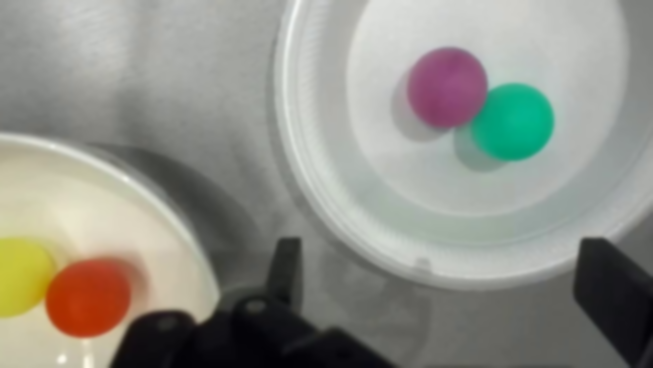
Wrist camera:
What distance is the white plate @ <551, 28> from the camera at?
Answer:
27.0 cm
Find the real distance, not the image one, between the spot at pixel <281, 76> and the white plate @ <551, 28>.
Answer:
14.7 cm
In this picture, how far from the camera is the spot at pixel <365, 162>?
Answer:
28.2 cm
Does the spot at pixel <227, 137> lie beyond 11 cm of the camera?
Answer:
yes
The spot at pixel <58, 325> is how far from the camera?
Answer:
24.7 cm
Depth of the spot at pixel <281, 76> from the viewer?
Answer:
24.7 cm
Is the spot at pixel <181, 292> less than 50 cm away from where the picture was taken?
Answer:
yes
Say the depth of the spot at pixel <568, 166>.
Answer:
29.2 cm
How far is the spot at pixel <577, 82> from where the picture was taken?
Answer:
27.9 cm
